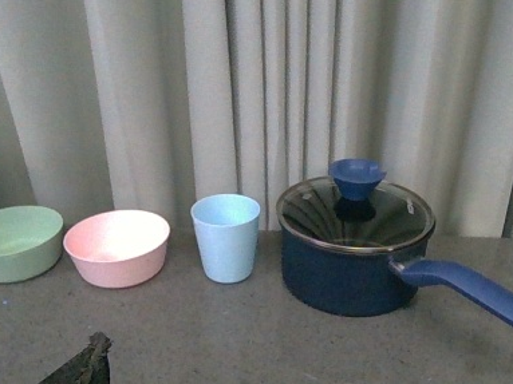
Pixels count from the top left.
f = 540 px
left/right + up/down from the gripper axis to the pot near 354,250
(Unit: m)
Right 0.060 m, down 0.195 m.
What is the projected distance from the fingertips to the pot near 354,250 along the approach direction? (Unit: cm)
Approx. 36.3 cm.
